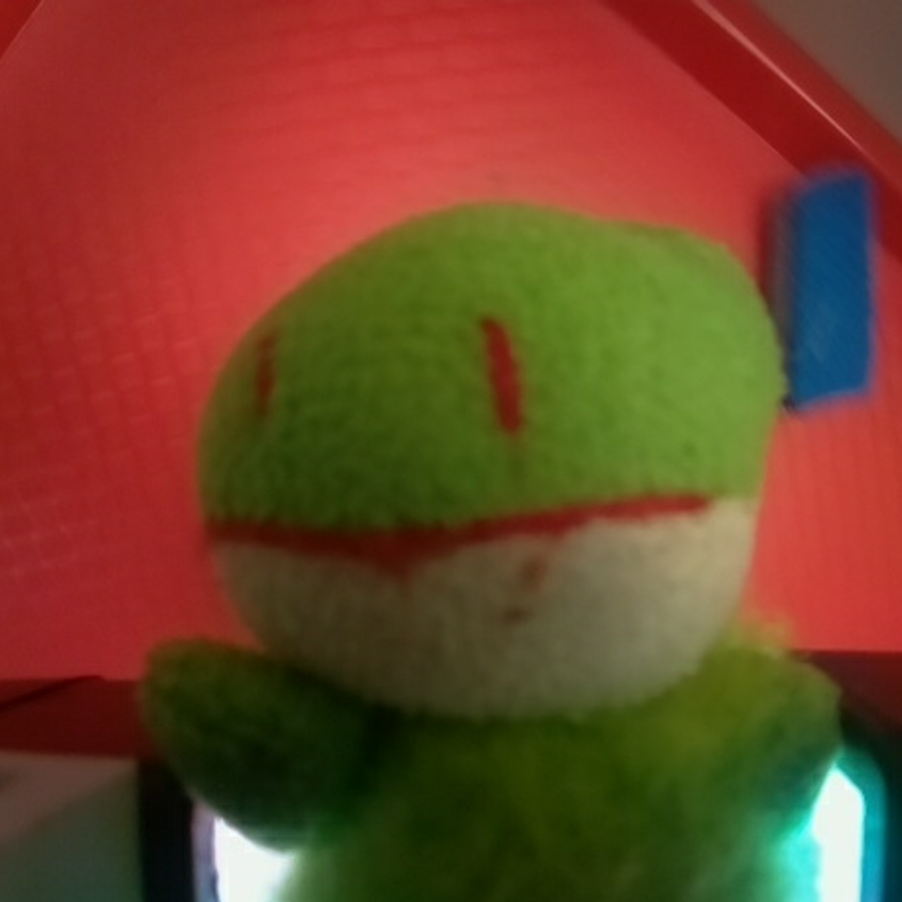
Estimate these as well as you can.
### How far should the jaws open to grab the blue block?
3.5 centimeters

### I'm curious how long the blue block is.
7.7 centimeters

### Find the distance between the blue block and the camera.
20.7 centimeters

